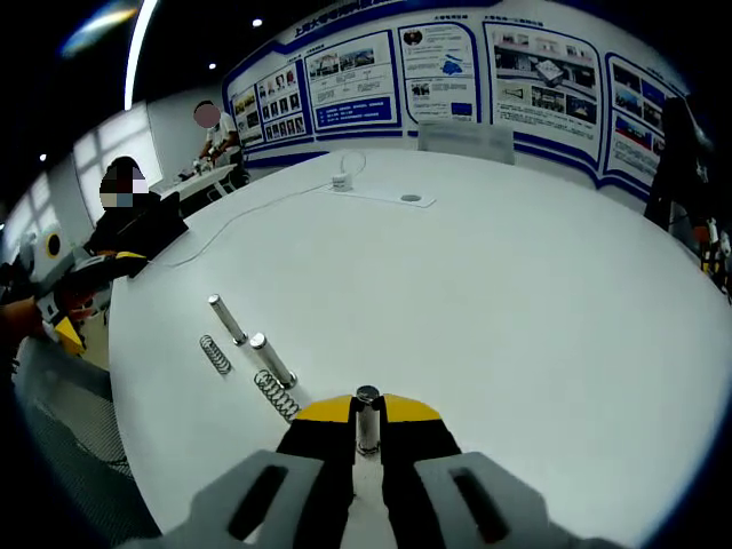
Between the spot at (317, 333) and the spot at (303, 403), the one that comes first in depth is the spot at (303, 403).
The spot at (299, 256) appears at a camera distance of 324 millimeters.
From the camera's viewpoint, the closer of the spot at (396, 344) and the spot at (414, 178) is the spot at (396, 344).
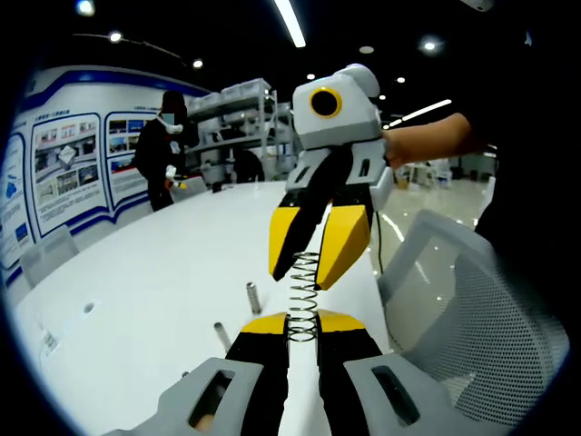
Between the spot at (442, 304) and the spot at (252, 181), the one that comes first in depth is the spot at (442, 304).
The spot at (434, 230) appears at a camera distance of 243 millimeters.
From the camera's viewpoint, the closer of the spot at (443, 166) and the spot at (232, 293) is the spot at (232, 293).
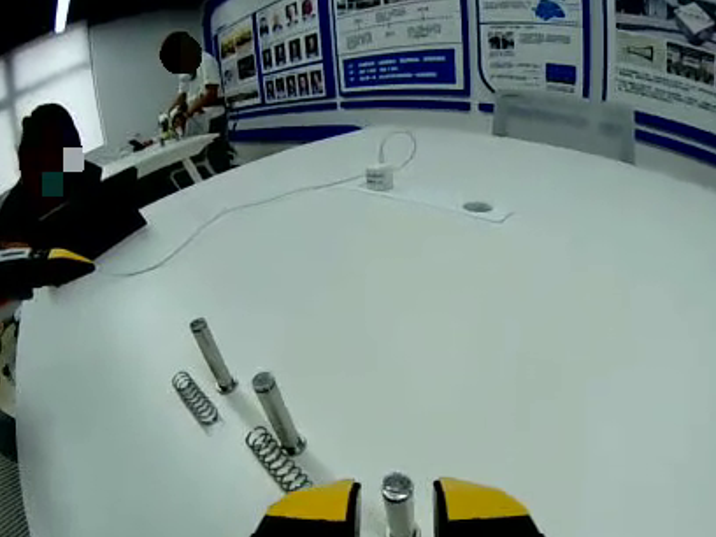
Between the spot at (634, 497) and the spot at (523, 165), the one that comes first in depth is the spot at (634, 497).
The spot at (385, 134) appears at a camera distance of 1088 millimeters.
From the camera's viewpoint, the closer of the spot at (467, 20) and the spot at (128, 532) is the spot at (128, 532).
